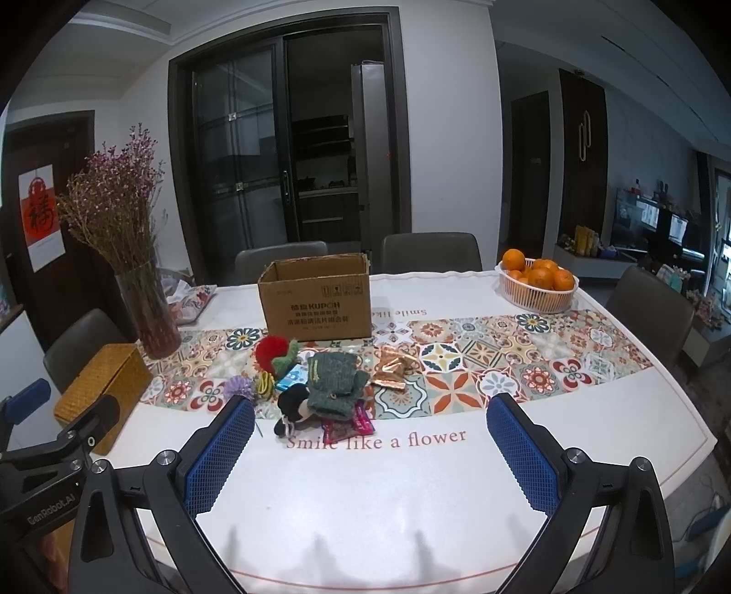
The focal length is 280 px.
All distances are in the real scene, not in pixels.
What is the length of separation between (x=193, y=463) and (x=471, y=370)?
1.671ft

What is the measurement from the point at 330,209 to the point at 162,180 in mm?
2262

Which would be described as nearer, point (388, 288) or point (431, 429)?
point (431, 429)

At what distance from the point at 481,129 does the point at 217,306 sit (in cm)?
165.1

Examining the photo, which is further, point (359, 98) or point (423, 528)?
point (359, 98)

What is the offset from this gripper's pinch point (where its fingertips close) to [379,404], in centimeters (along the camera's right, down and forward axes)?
(1.5, 11.3, 32.5)

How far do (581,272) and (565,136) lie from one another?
4.451 ft

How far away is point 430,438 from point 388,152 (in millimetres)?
1746

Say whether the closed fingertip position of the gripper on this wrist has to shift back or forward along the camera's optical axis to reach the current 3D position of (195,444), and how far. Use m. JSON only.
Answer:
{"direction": "back", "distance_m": 0.054}

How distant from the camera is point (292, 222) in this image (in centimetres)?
169.9

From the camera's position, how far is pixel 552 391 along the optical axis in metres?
0.429

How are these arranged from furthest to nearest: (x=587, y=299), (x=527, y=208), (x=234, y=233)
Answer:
(x=527, y=208) → (x=234, y=233) → (x=587, y=299)

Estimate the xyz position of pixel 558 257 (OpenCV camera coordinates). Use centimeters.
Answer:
(191.3, -57.6, 235.1)

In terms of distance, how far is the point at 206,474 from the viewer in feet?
0.230

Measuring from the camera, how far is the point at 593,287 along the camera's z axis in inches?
85.78

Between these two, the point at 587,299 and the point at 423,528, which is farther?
the point at 587,299

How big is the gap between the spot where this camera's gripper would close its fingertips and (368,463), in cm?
28.6

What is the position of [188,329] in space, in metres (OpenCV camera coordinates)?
(-0.528, 0.042, 0.696)

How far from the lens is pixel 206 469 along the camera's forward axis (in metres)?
0.071

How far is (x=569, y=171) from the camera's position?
198.7 cm

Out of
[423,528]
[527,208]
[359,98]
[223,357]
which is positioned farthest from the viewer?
[527,208]

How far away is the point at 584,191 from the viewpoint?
81.19 inches

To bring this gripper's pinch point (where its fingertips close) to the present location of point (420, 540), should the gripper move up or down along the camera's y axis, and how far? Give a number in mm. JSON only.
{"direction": "down", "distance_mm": 231}

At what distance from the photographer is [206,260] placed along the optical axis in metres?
1.846

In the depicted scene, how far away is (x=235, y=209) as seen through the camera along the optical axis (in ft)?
5.474

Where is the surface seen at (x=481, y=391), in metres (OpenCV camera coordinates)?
(0.198, 0.135, 0.458)

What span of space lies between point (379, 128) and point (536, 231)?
222.8 cm
